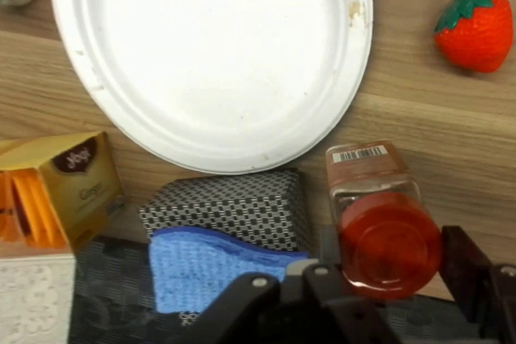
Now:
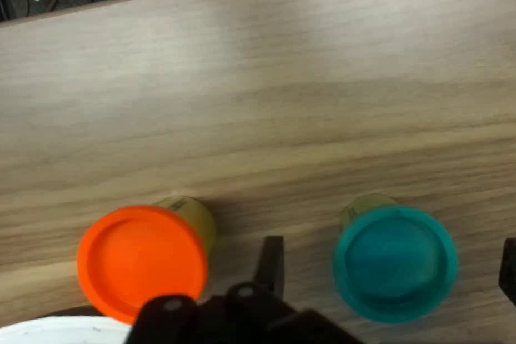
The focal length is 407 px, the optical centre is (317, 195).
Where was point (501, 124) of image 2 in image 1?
out of view
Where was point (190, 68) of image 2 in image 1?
out of view
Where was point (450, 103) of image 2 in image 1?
out of view
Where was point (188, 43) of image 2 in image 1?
out of view
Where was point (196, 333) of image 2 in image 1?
on the gripper
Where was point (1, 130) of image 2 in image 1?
out of view
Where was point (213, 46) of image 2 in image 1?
out of view
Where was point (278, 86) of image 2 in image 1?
out of view
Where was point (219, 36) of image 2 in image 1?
out of view
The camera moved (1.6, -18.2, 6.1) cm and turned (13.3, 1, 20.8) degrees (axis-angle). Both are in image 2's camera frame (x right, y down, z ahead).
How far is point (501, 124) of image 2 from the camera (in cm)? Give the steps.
Match in image 1: out of view, so can't triangulate
Estimated depth ≈ 20.8 cm
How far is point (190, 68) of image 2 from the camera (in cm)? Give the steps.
Match in image 1: out of view, so can't triangulate
Estimated depth ≈ 19.9 cm
